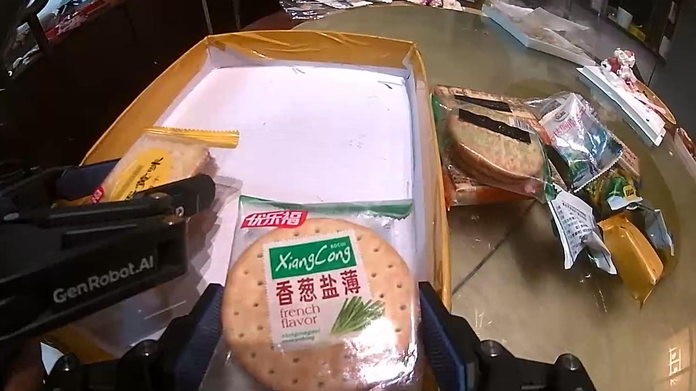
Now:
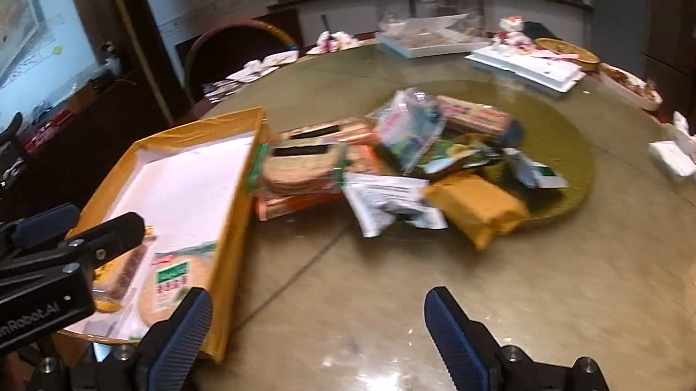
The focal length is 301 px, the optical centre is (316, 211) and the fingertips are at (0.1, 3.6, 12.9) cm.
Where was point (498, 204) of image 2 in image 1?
[656, 265]
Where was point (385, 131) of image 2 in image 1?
[557, 134]
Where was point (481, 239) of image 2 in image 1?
[641, 297]
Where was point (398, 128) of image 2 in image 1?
[571, 138]
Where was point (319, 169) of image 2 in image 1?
[529, 165]
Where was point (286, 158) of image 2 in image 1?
[481, 130]
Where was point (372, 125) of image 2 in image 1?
[537, 118]
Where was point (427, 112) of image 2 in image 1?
[605, 136]
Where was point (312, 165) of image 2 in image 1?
[519, 156]
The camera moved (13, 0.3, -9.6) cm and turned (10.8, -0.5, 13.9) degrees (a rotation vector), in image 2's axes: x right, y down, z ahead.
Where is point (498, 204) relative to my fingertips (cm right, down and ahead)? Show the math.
Same point in image 1: (656, 265)
Lens distortion: too large to triangulate
Depth ≈ 20.1 cm
Right of the camera ≈ 13.9 cm
Down from the camera ≈ -0.6 cm
From the fingertips = (right, down, depth) − fingertips = (13.9, -0.6, 20.1) − (0.1, 3.6, 12.9) = (13.8, -4.2, 7.2) cm
Is that point where the fingertips would close? no
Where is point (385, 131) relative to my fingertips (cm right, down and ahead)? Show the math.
Same point in image 1: (557, 134)
Lens distortion: too large to triangulate
Depth ≈ 31.1 cm
Right of the camera ≈ 7.4 cm
Down from the camera ≈ -8.7 cm
From the fingertips = (right, down, depth) − fingertips = (7.4, -8.7, 31.1) − (0.1, 3.6, 12.9) = (7.3, -12.3, 18.2) cm
Is that point where the fingertips would close? no
